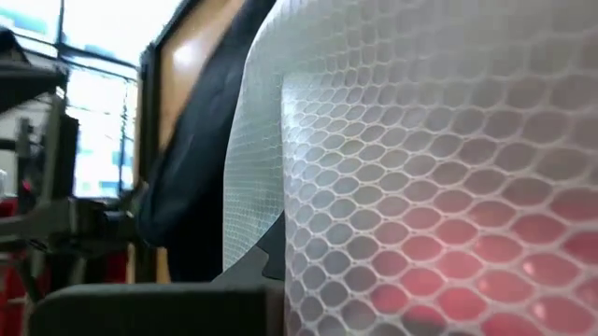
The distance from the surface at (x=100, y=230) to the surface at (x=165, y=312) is 54.6cm.
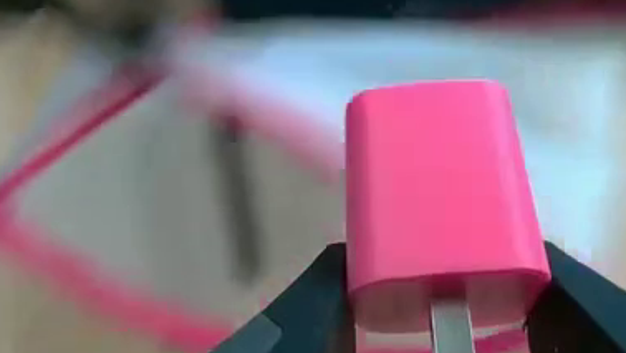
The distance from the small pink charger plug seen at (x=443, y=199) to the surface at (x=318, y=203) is 22.5cm.
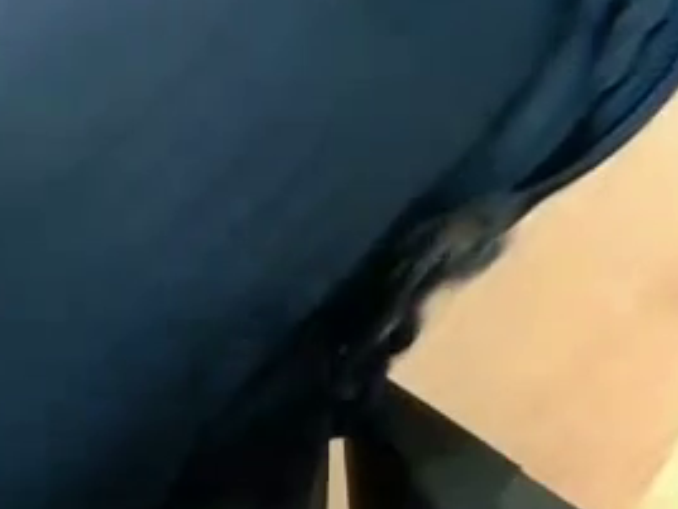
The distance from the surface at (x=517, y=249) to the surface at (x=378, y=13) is 8.8cm.
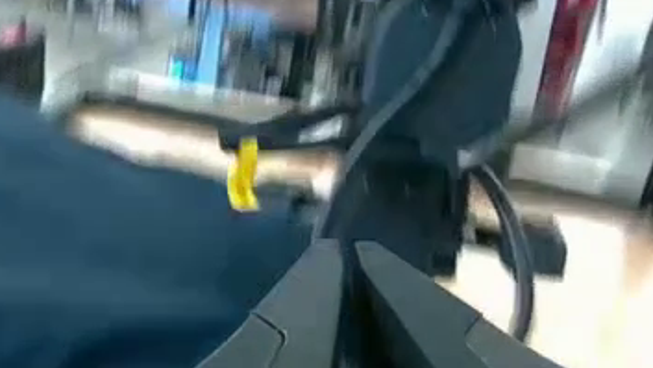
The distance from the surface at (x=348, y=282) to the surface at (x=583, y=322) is 46.4cm.
